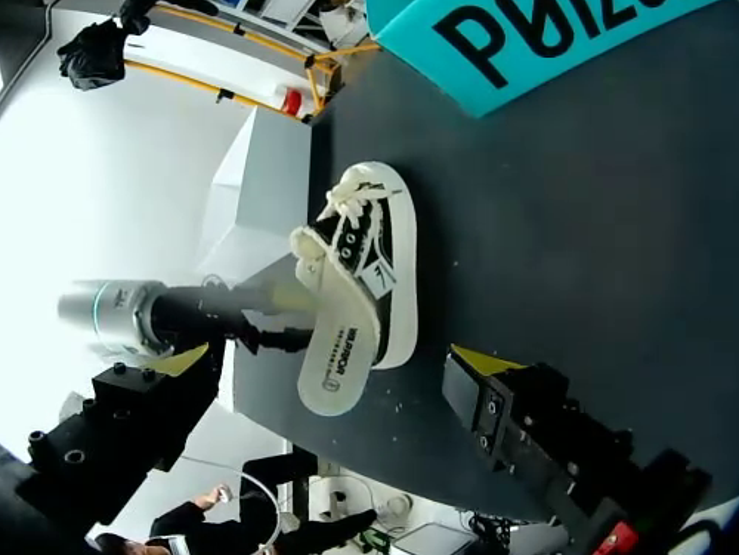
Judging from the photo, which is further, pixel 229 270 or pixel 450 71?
pixel 229 270

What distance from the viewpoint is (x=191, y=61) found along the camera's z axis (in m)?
1.62

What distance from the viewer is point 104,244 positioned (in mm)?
1263

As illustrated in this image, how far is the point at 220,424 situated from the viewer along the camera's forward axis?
4.985ft

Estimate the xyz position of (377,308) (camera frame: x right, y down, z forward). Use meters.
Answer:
(0.008, 0.031, 0.308)

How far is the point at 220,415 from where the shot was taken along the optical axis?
5.007 feet

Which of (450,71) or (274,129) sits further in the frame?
(274,129)

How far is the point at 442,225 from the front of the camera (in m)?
0.33

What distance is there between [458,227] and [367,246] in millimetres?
98

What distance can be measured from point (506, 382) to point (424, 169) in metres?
0.33

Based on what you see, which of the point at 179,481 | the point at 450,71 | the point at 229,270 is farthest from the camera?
the point at 179,481

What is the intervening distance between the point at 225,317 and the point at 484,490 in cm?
31.9

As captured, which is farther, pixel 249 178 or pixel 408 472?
pixel 249 178

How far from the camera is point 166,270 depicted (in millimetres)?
1504

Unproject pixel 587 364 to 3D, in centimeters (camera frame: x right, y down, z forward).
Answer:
(17.1, 7.2, 19.3)

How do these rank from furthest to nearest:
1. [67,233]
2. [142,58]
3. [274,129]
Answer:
[142,58] > [67,233] > [274,129]

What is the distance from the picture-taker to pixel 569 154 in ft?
0.72

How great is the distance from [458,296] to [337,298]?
122mm

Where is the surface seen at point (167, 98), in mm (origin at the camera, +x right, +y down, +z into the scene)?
(-1339, -1185, 1520)

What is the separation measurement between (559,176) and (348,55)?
7.663 ft

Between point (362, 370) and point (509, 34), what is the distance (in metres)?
0.33

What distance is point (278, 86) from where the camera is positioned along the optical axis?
2.05 metres

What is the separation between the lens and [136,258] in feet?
4.57
